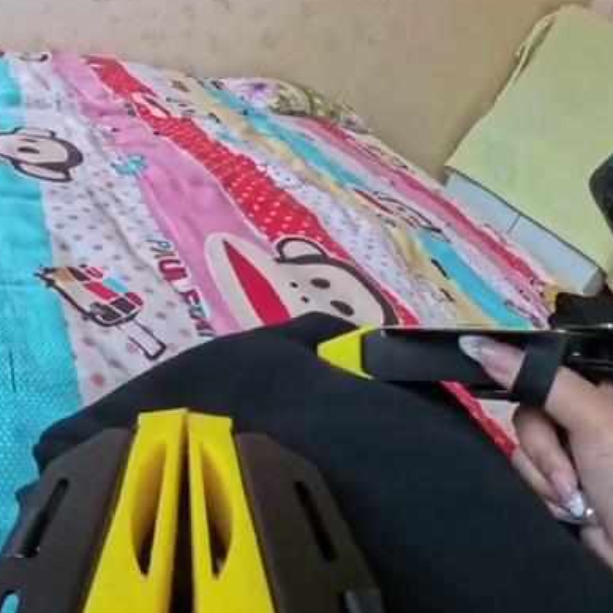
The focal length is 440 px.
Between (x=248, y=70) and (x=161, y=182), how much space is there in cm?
125.1

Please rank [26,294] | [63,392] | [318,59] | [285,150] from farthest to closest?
1. [318,59]
2. [285,150]
3. [26,294]
4. [63,392]

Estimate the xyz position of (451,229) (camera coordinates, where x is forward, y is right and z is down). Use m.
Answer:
(0.974, 0.314, -0.173)

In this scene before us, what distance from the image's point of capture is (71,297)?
276 mm

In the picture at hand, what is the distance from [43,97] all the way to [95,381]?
0.79 m

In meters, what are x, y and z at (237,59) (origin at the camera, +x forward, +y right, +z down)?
(1.503, -0.188, -0.890)

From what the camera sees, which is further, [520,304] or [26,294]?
[520,304]

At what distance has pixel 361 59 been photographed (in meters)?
1.75

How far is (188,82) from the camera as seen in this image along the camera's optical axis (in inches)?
51.07

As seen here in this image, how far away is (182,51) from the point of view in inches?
54.48

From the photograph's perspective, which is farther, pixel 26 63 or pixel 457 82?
pixel 457 82

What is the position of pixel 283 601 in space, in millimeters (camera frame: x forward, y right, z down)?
(64, -2, 49)

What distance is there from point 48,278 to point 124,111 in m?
0.69

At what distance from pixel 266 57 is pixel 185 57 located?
0.30m

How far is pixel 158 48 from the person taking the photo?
4.379 feet

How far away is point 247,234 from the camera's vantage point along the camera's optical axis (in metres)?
0.49

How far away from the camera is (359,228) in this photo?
64.3 centimetres

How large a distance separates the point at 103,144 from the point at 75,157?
9.6cm

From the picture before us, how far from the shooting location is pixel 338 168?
1.02 m

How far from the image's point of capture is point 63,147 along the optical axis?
1.664 ft

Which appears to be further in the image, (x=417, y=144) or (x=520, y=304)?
(x=417, y=144)

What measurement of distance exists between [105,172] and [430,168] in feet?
6.99

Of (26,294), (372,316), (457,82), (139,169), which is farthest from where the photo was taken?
(457,82)
